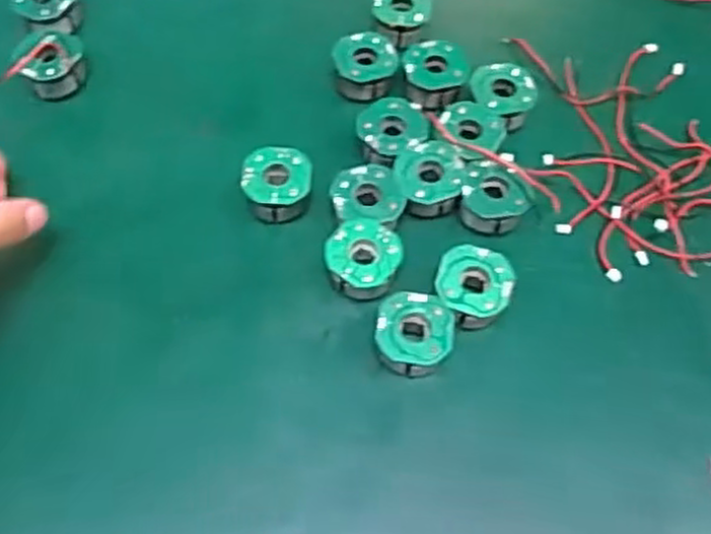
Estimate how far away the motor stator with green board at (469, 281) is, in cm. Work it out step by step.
Endpoints: (473, 244), (473, 329)
True span ~ 3.6 cm
Span in the image = 329 - 244 = 85 px
Focal length ~ 740 px
Depth = focal length * true span / span in the image = 740 * 3.6 / 85 = 31.3 cm
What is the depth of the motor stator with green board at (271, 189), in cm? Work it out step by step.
Endpoints: (276, 146), (276, 223)
True span ~ 3.6 cm
Span in the image = 223 - 146 = 77 px
Depth = focal length * true span / span in the image = 740 * 3.6 / 77 = 34.6 cm
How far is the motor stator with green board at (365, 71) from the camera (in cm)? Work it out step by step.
Endpoints: (365, 31), (365, 102)
True span ~ 3.6 cm
Span in the image = 102 - 31 = 71 px
Depth = focal length * true span / span in the image = 740 * 3.6 / 71 = 37.5 cm
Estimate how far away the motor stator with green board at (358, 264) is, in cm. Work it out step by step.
Endpoints: (322, 255), (404, 255)
True span ~ 3.5 cm
Span in the image = 404 - 322 = 82 px
Depth = focal length * true span / span in the image = 740 * 3.5 / 82 = 31.6 cm
